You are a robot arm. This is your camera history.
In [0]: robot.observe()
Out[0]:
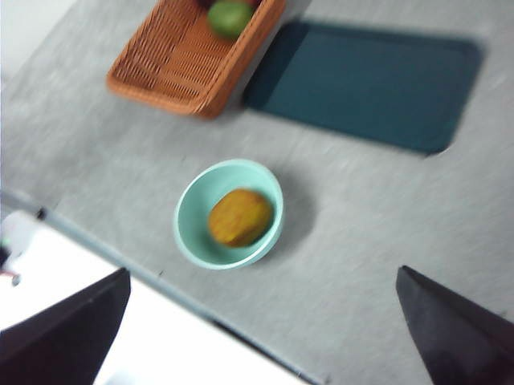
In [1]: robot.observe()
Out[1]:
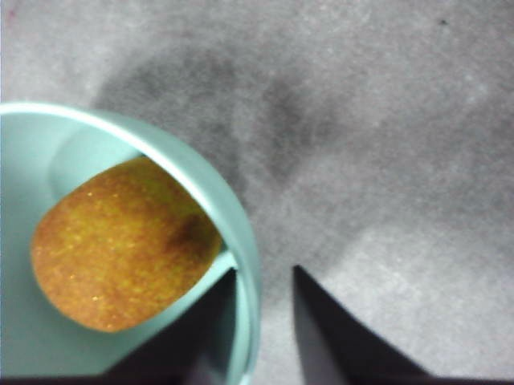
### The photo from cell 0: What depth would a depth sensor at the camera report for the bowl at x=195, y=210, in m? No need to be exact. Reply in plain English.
From the look of it, the bowl at x=195, y=210 is 0.42 meters from the camera.

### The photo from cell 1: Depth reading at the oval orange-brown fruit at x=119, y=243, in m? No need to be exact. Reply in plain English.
The distance from the camera to the oval orange-brown fruit at x=119, y=243 is 0.11 meters.

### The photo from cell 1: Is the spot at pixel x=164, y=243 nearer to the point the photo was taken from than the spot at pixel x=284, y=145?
Yes

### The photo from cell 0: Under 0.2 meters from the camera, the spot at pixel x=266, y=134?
No

